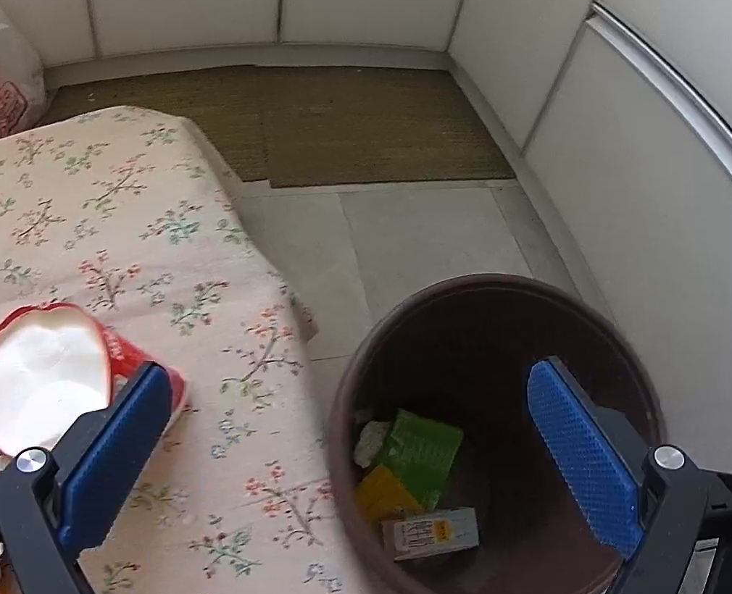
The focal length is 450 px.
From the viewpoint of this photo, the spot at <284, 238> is 67.6 cm away.
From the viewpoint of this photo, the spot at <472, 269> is 71.1 cm away.
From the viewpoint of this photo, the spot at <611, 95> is 50.9 cm away.
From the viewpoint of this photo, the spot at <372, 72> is 96.4 cm away.
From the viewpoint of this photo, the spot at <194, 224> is 34.6 cm away.
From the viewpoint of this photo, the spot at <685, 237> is 43.9 cm away.
